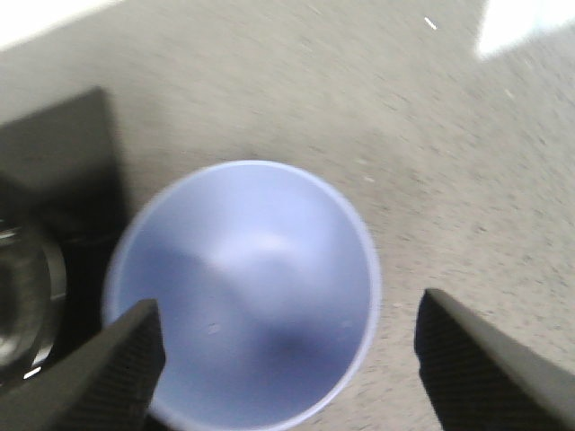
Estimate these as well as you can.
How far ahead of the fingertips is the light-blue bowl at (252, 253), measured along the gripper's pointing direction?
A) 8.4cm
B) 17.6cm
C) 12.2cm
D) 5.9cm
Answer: B
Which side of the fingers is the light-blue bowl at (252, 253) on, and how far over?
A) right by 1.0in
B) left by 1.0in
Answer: B
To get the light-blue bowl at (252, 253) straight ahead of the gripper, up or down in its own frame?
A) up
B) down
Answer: B
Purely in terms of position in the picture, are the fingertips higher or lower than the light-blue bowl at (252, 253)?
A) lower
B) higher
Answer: A
